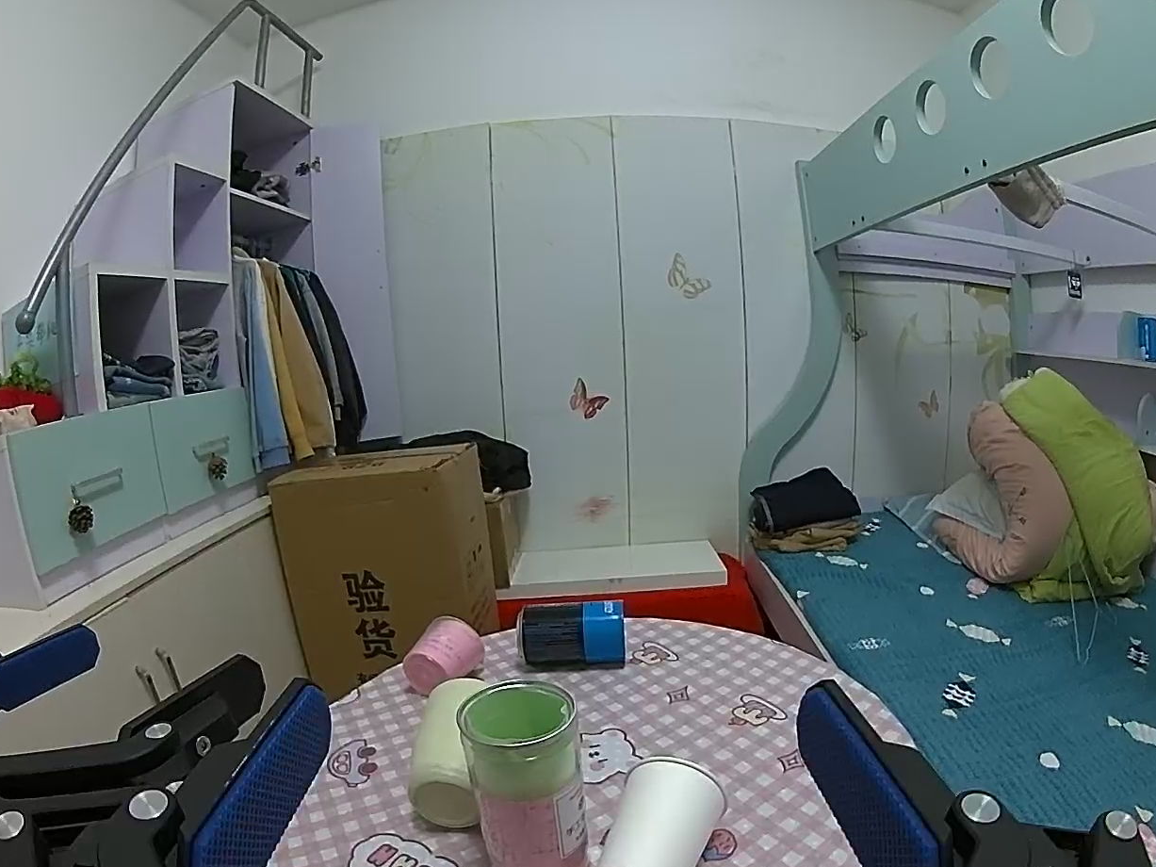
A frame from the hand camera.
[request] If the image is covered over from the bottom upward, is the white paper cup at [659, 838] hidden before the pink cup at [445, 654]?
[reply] yes
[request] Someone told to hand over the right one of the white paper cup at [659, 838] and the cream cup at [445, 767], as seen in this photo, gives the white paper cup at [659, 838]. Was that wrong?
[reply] no
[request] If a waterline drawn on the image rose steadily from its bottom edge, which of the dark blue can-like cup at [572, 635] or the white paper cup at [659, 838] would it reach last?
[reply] the dark blue can-like cup
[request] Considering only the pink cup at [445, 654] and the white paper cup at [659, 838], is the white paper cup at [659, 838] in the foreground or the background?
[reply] the foreground
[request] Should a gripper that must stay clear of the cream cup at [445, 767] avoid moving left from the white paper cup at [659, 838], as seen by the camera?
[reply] yes
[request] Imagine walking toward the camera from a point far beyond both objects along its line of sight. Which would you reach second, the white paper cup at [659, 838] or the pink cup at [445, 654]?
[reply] the white paper cup
